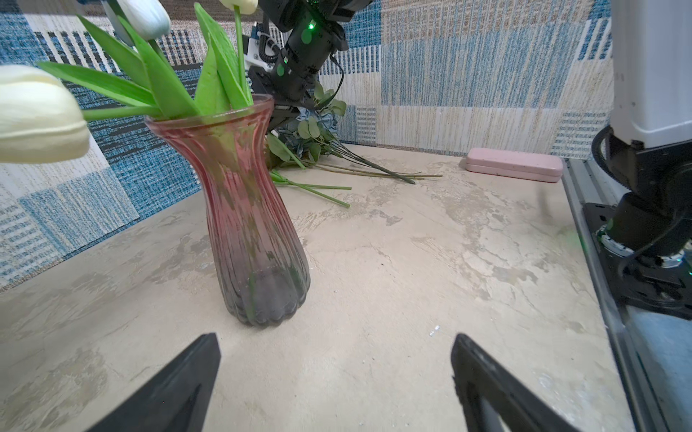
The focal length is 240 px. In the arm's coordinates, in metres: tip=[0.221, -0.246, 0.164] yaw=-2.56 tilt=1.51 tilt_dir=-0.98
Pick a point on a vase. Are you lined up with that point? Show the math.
Vase: pixel (263, 270)
Spot straight below the gripper: below the picture
Gap right in the picture ≈ -0.077 m
Gap up in the picture ≈ 0.126 m
Picture right, in the arm's axes = (cos(yaw), sin(yaw)) = (cos(-2.56), sin(-2.56)) = (-0.836, -0.549)
Picture up, in the arm's axes = (-sin(yaw), cos(yaw)) = (0.549, -0.836)
Move = gap right · picture right + gap up · picture up = -0.077 · (-0.836, -0.549) + 0.126 · (0.549, -0.836) = (0.134, -0.063) m
Goal = tip + move = (0.221, -0.246) + (0.134, -0.063) = (0.355, -0.309) m
Length of the move = √(0.134² + (-0.063)²) = 0.148 m
Lined up (within 0.02 m)? 0.148 ≥ 0.02, so no
